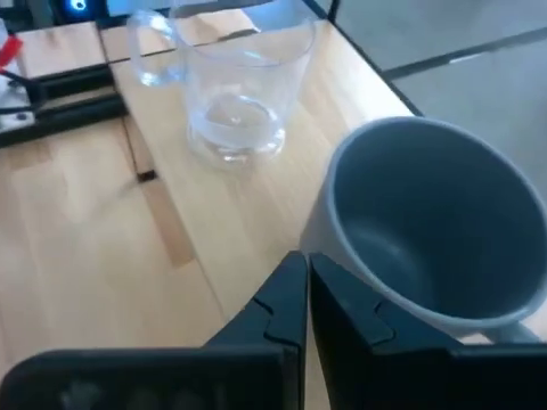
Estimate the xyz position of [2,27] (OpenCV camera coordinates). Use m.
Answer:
(-0.330, -0.216, 0.456)

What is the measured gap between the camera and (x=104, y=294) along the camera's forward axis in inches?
12.88

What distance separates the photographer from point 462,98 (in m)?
1.547

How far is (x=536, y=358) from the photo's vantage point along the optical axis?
35 millimetres

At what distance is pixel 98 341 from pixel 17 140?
0.774 feet

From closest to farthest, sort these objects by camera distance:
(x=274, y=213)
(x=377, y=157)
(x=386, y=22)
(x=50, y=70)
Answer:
(x=377, y=157)
(x=274, y=213)
(x=50, y=70)
(x=386, y=22)

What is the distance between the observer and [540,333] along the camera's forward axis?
196 mm

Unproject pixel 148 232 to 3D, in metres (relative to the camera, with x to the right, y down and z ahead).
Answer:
(-0.121, 0.027, 0.364)

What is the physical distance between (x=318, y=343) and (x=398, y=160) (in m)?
0.095

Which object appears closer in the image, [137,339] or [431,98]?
[137,339]

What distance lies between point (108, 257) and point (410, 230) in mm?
276

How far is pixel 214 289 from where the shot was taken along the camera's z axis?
194mm

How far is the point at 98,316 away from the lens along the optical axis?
0.317 metres

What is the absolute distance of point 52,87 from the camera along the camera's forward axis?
0.420m

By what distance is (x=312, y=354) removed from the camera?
7.21 inches

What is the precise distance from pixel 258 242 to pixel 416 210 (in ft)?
0.284

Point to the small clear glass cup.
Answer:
(238, 84)

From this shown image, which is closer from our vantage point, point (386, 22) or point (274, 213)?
point (274, 213)
